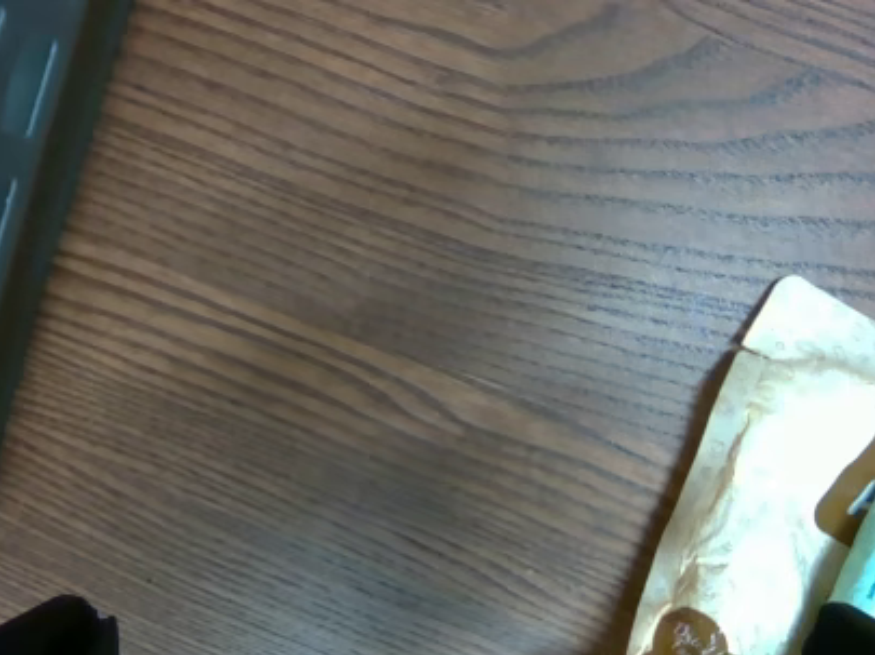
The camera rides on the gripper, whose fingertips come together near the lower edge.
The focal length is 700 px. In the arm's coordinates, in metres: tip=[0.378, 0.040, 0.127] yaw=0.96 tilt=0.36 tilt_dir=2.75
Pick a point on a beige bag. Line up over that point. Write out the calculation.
Beige bag: at (839, 411)
Spot straight below the gripper: (471, 455)
Error right in the picture: about 0.105 m
Error up in the picture: about 0.019 m
Picture right, in the arm's axes = (cos(yaw), sin(yaw)) = (cos(0.96), sin(0.96)) = (0.574, 0.819)
Picture up, in the arm's axes = (-sin(yaw), cos(yaw)) = (-0.819, 0.574)
Move = error right * picture right + error up * picture up = 0.105 * (0.574, 0.819) + 0.019 * (-0.819, 0.574) = (0.045, 0.097) m
Target = tip + move = (0.378, 0.040) + (0.045, 0.097) = (0.423, 0.137) m
Distance to move = sqrt(0.045^2 + 0.097^2) = 0.107 m
Lined up before moving (within 0.02 m)? 0.107 >= 0.02, so no
